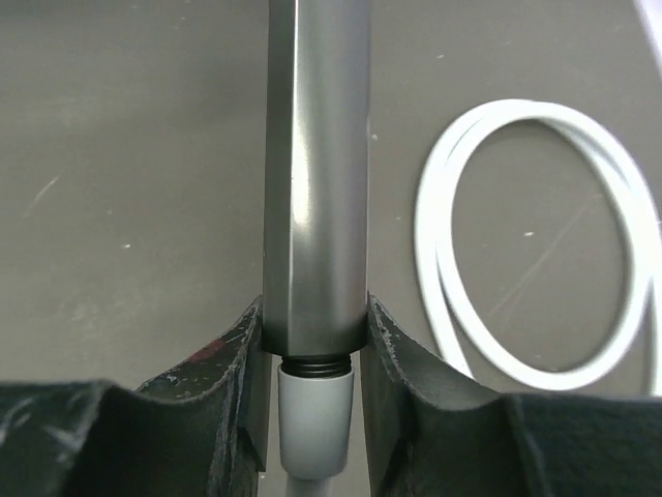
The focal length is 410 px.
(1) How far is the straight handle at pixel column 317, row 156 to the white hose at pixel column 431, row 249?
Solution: about 188 millimetres
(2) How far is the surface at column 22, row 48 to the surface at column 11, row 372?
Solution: about 175 millimetres
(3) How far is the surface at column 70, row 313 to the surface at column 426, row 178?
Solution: about 244 millimetres
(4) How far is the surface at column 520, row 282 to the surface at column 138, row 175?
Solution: about 295 millimetres
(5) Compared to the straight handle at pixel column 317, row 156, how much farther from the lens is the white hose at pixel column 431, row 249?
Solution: about 170 millimetres
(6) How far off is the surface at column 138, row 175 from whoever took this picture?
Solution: about 235 millimetres
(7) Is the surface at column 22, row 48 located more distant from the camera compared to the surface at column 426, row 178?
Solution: no
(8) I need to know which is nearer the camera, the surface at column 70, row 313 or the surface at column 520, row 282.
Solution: the surface at column 70, row 313
